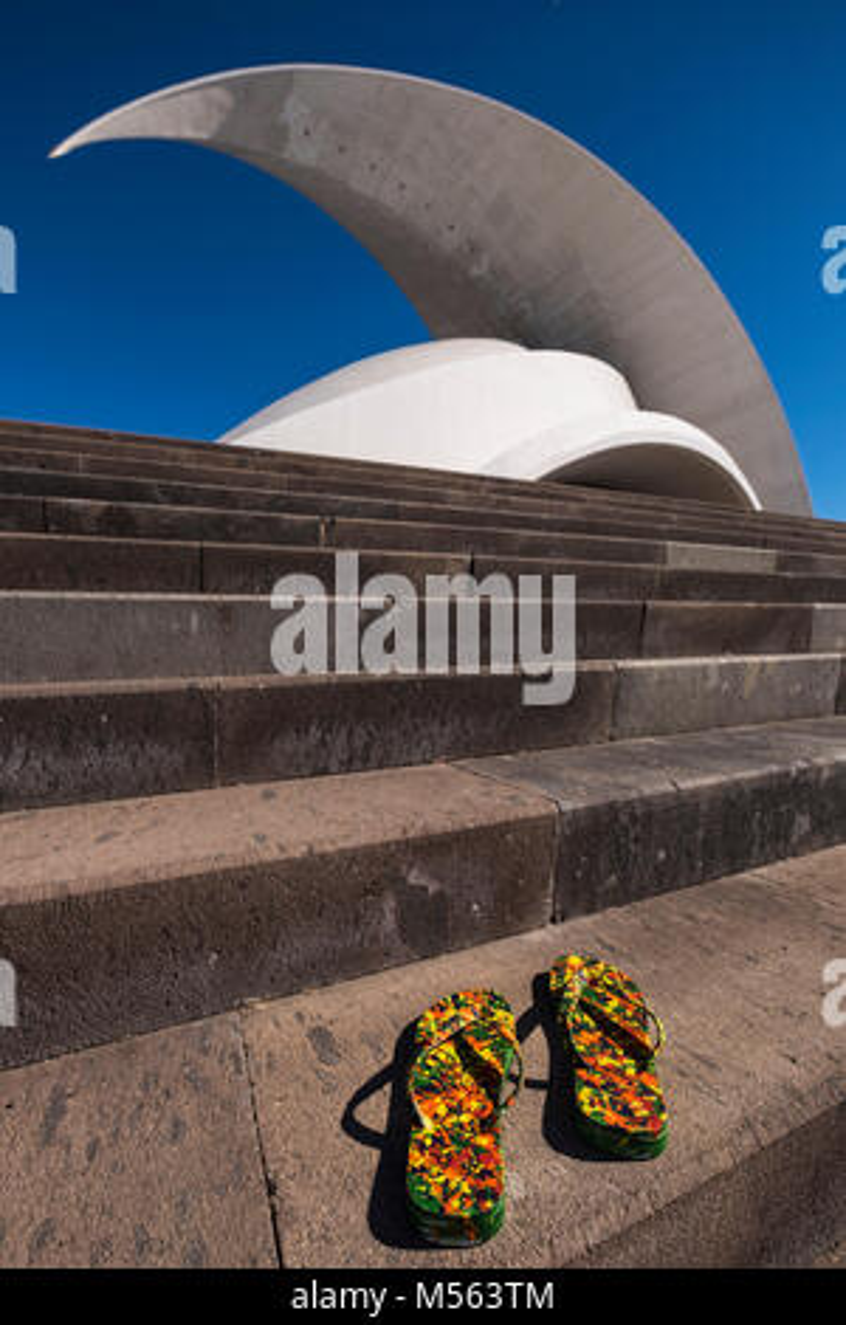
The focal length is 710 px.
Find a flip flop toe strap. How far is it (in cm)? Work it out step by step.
Pixel: (452, 1036)
Edge pixels: (410, 1086), (517, 1038)
Apparent size = √((517 − 410)² + (1086 − 1038)²) = 117 px
Actual size ≈ 11.5 cm
Depth = focal length × actual size ÷ apparent size = 710 × 11.5 ÷ 117 = 69.8 cm
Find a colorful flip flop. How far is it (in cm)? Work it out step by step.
Pixel: (461, 1117)
Edge pixels: (452, 1244), (472, 990)
Apparent size = √((472 − 452)² + (1244 − 990)²) = 255 px
Actual size ≈ 22.5 cm
Depth = focal length × actual size ÷ apparent size = 710 × 22.5 ÷ 255 = 62.6 cm
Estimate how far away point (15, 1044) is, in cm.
67.0
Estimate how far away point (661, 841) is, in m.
1.002
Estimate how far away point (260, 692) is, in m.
0.967
